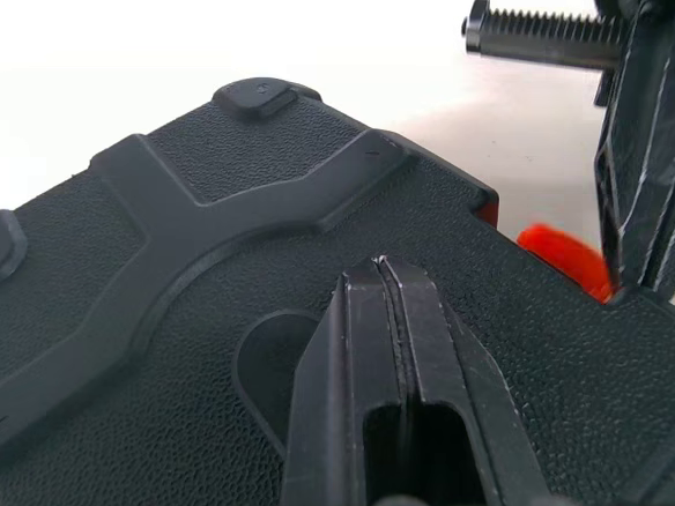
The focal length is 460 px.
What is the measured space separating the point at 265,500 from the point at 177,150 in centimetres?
9.5

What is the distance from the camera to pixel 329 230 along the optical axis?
0.108 meters

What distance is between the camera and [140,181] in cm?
12.4

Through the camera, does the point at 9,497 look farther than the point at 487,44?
No

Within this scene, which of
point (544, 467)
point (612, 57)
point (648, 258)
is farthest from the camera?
point (612, 57)

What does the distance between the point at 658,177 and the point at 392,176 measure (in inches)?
2.29

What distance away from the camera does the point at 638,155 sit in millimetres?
99

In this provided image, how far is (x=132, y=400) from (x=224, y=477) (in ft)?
0.083

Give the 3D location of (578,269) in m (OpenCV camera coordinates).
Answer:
(0.053, 0.004, 0.099)

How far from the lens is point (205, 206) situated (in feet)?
0.379

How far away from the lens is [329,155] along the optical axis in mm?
122

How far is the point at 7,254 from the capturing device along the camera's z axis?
115mm

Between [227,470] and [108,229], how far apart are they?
70 mm

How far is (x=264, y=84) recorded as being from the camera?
0.138 m

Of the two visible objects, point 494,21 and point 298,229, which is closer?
point 298,229

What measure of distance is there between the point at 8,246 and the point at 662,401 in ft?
0.488

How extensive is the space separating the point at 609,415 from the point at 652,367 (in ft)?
0.043

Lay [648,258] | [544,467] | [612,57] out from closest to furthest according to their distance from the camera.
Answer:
[544,467] < [648,258] < [612,57]

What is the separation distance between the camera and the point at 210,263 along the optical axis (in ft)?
0.346

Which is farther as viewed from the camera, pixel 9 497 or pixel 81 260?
pixel 81 260

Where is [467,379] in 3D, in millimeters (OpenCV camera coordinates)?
(18, 17, 63)

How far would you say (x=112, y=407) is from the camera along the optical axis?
9.0cm

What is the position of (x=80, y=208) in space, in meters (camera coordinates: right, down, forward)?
(-0.070, -0.012, 0.124)
